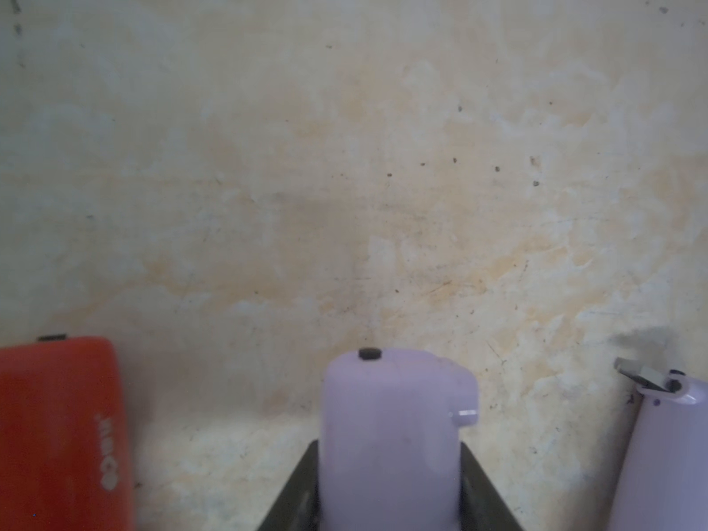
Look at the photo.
Operator: For the red flashlight @ (36, 428) and the surface at (124, 62), whose distance to the camera is larger?
Robot: Of the pair the red flashlight @ (36, 428) and the surface at (124, 62), the one farther out is the surface at (124, 62).
Operator: Has the lilac flashlight @ (390, 413) got more than 0.04 metres of space between it and the camera?
Robot: Yes.
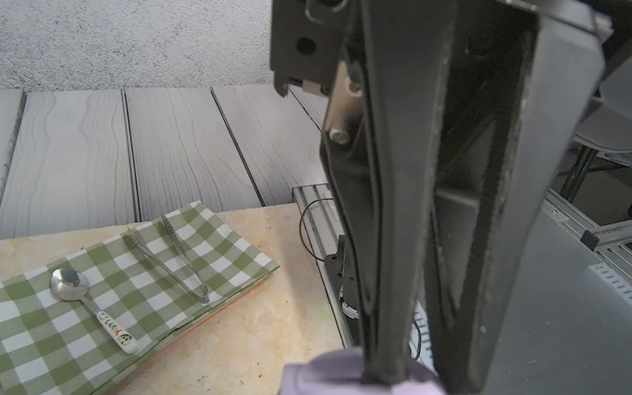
Operator: For the surface at (8, 24) and the green checked cloth @ (47, 363), whose distance to the camera is larger?
Robot: Of the pair the surface at (8, 24) and the green checked cloth @ (47, 363), the one farther out is the surface at (8, 24).
Operator: Has the spoon @ (70, 283) got more than 1.2 metres of space between it and the camera?
Robot: No.
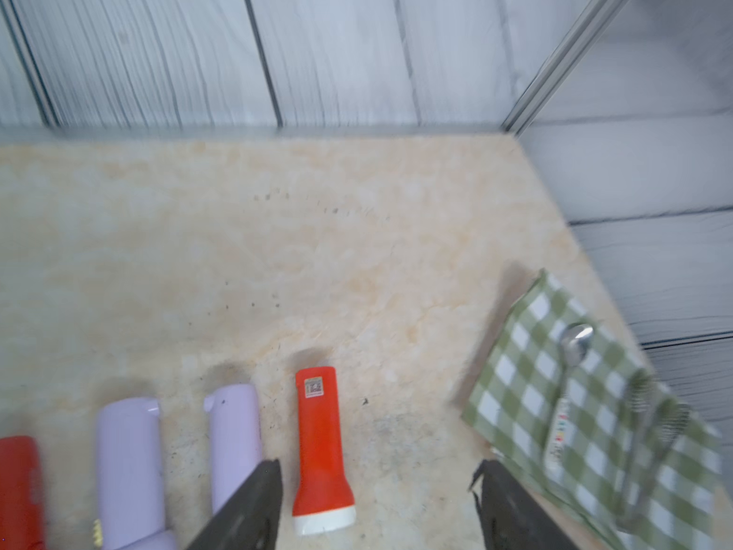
Operator: For the table @ (251, 236) and the orange flashlight @ (319, 441), whose distance to the camera is larger?
Robot: Of the pair the table @ (251, 236) and the orange flashlight @ (319, 441), the one farther out is the table.
Operator: Has the surface at (305, 71) got more than 0.74 metres of space between it and the camera?
Robot: No.
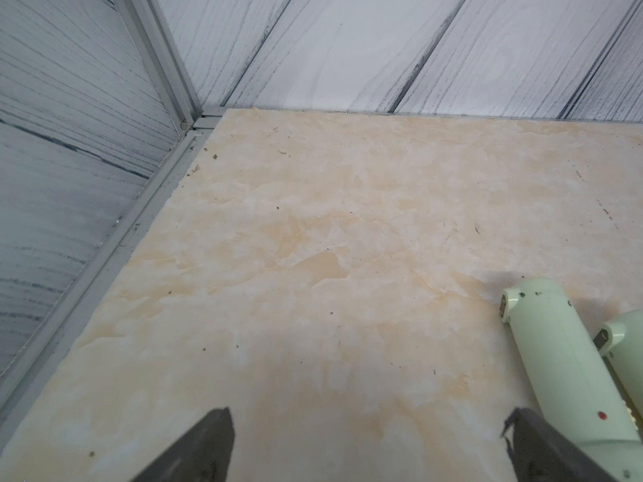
Operator: For the green flashlight @ (565, 382) and the surface at (310, 74), whose distance to the camera is larger?
Robot: Of the pair the green flashlight @ (565, 382) and the surface at (310, 74), the one farther out is the surface at (310, 74).
Operator: Has the surface at (356, 436) got more than 0.1 metres of space between it and the camera?
Robot: Yes.
